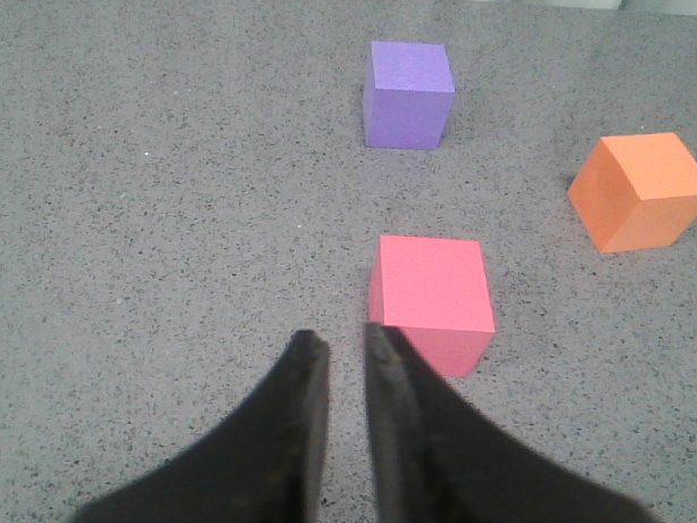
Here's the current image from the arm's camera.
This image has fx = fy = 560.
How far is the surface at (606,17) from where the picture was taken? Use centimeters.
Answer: 60.8
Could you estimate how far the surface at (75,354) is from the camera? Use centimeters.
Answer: 33.3
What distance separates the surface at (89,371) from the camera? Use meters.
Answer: 0.328
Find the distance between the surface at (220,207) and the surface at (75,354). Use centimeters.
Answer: 13.7
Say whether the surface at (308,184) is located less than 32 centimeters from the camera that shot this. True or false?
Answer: False
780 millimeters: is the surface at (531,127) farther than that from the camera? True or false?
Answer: False
